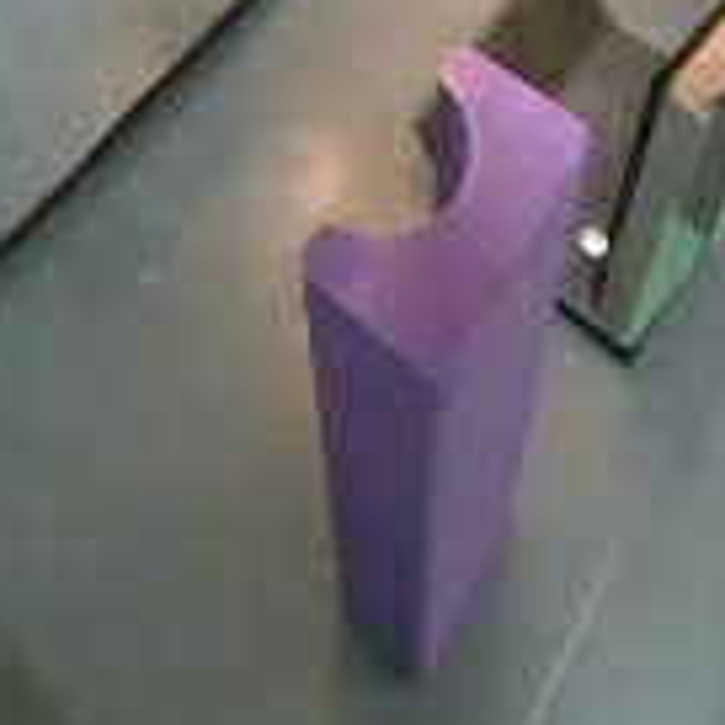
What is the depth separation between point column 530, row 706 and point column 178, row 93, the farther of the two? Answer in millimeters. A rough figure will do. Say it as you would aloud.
one hundred ten millimetres

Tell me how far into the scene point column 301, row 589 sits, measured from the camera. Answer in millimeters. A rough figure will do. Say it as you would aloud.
two hundred ninety-seven millimetres

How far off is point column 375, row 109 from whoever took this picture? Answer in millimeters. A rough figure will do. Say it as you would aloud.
three hundred eighty-two millimetres

